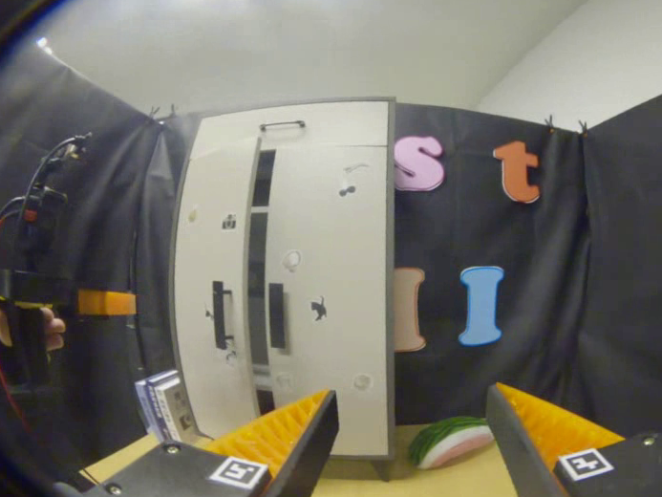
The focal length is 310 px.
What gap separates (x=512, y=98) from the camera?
1.753 meters

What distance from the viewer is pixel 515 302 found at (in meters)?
0.921

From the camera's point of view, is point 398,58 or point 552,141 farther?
point 398,58

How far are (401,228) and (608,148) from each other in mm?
952

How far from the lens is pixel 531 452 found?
0.207 ft

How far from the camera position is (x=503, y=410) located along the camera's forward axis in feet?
0.334

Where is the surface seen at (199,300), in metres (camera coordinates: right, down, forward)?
(-0.285, 0.117, 0.601)

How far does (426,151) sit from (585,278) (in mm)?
830

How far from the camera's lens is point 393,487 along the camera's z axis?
590mm

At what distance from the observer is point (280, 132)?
710 millimetres

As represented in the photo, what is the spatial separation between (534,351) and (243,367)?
38.74 inches

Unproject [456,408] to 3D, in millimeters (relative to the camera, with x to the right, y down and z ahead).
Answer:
(422, 664, 901)

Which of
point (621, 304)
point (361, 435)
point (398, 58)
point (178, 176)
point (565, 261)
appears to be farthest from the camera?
point (398, 58)

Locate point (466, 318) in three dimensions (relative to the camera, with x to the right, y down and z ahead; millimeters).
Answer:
(450, 271, 931)

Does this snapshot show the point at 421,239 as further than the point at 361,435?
Yes

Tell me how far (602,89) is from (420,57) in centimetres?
155.9

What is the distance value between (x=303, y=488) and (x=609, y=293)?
1191mm

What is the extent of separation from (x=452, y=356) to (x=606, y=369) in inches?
23.69

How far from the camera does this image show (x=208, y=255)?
597mm

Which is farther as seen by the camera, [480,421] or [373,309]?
[480,421]

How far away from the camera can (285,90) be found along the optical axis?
2522 millimetres

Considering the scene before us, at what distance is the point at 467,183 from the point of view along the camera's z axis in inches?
38.45

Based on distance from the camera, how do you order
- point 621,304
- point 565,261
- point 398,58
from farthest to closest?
point 398,58 → point 565,261 → point 621,304
